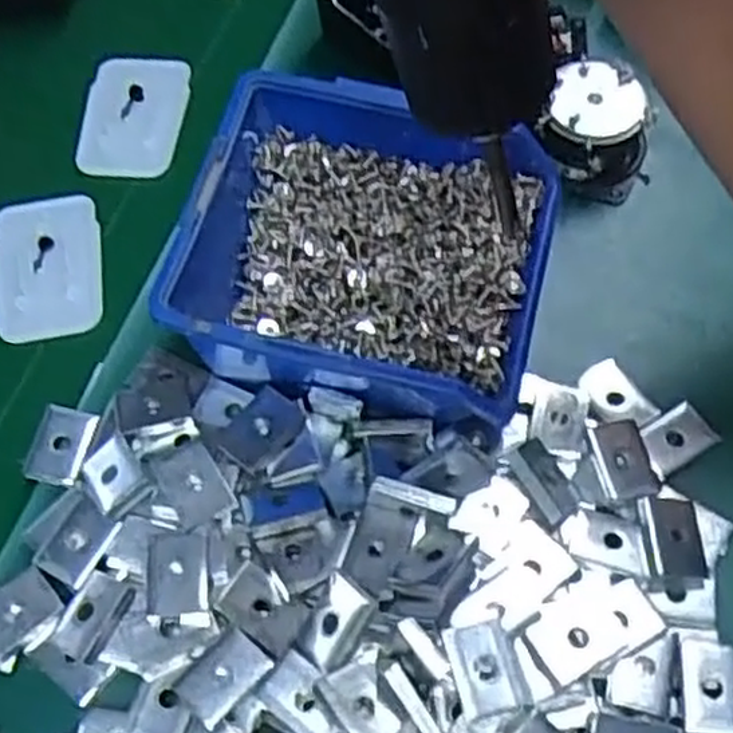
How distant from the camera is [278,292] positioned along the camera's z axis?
35.0cm

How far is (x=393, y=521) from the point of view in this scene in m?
0.317

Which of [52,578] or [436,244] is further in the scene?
[436,244]

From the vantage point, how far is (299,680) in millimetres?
292

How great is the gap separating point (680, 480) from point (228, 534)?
0.160m

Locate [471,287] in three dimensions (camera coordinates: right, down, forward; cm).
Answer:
(3.7, -2.8, 33.7)

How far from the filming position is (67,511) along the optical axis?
32.6cm

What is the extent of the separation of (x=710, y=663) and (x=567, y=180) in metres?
0.200

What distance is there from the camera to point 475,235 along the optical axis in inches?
13.55

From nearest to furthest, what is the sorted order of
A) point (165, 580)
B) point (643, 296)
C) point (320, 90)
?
1. point (165, 580)
2. point (320, 90)
3. point (643, 296)

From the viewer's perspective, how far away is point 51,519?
0.325m

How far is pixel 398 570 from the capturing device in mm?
305

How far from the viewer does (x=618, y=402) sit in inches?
13.81

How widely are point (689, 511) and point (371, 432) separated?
110 mm

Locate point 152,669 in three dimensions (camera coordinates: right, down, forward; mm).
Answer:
(-68, 96, 296)

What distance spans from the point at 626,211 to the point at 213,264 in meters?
0.174

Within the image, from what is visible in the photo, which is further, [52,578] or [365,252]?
[365,252]

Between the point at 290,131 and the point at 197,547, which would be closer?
the point at 197,547

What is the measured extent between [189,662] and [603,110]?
0.269 meters

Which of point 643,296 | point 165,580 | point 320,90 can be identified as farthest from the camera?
point 643,296

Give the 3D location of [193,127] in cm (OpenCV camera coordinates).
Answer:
(-9.9, -13.7, 54.8)

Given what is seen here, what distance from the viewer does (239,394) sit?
0.349m

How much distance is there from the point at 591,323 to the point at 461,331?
0.229 feet
